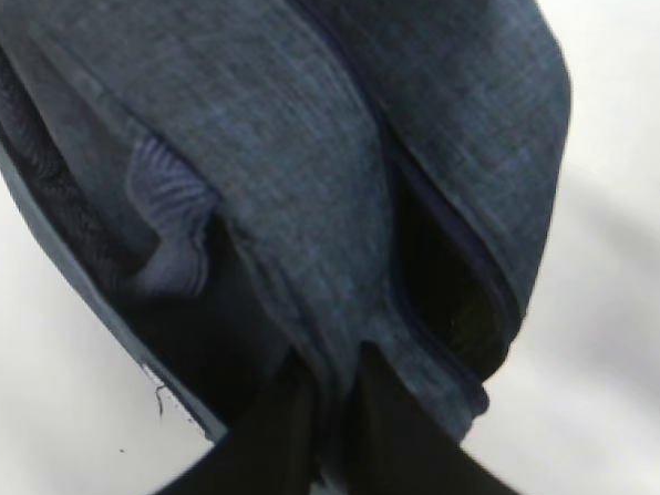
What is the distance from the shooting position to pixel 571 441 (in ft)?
0.839

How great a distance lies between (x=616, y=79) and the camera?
1.086ft

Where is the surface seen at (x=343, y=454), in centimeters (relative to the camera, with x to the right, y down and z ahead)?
(0.2, 3.7, 9.8)

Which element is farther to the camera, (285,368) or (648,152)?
(648,152)

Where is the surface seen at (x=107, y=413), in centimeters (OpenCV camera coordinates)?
(-11.2, 8.3, 27.8)

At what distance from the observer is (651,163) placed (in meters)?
0.307

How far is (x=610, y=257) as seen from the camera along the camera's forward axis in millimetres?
288

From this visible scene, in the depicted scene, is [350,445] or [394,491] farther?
[350,445]

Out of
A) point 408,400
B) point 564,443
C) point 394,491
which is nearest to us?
point 394,491

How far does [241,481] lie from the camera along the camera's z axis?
6.8 cm

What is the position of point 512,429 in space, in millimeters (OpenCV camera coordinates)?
(84, 84, 260)

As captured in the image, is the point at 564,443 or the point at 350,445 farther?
the point at 564,443

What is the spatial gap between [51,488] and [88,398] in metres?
0.043

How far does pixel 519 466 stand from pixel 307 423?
0.204m

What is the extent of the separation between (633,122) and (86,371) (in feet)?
1.095

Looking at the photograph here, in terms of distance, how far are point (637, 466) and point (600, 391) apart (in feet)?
0.111

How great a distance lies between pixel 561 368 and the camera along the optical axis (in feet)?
0.881

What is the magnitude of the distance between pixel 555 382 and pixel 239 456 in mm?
229

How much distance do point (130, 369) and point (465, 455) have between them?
24.3 centimetres

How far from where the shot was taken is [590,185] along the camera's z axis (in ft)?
1.000

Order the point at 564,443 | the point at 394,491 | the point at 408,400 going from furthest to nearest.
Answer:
the point at 564,443, the point at 408,400, the point at 394,491

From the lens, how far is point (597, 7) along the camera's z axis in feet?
1.164

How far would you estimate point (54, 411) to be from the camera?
0.281 m
